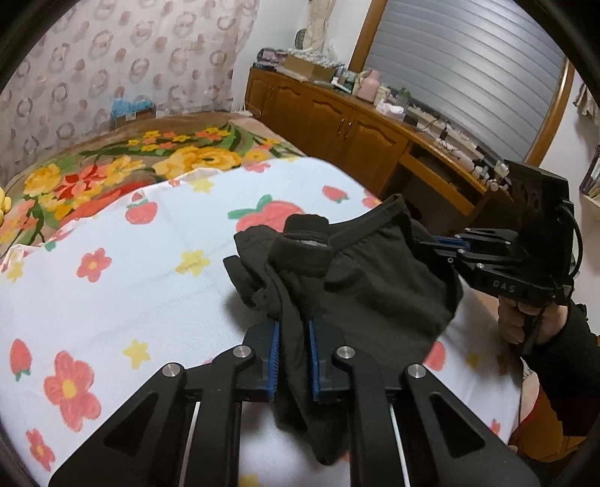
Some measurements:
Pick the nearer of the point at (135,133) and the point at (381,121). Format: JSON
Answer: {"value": "point at (135,133)"}
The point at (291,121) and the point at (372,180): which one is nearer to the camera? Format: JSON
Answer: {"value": "point at (372,180)"}
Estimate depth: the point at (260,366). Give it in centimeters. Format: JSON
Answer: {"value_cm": 7.5}
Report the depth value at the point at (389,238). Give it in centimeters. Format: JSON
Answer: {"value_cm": 17.9}
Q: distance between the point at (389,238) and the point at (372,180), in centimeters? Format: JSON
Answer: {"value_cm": 116.0}
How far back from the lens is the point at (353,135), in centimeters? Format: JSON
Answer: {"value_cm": 117.3}
